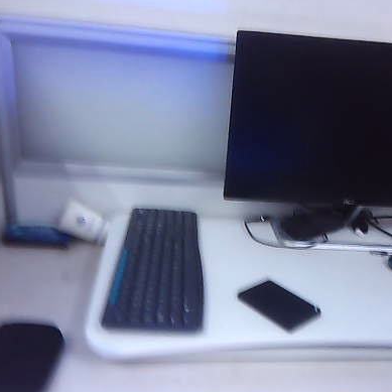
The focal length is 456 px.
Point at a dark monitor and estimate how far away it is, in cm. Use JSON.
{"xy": [365, 120], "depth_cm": 90.3}
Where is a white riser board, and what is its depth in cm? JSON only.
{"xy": [350, 336], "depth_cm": 70.2}
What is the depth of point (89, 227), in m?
0.962
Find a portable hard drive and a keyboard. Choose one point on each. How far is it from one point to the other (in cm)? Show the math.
Portable hard drive: at (278, 305), depth ≈ 73.7 cm
Keyboard: at (155, 268), depth ≈ 78.1 cm
Gap in the image plane ≈ 21.3 cm
Depth gap = 78.1 − 73.7 = 4.4 cm
Distance = √(gap in the image plane² + depth gap²) = √(21.3² + 4.4²) = 21.7 cm
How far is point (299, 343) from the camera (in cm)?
68.6
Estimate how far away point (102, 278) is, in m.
0.756
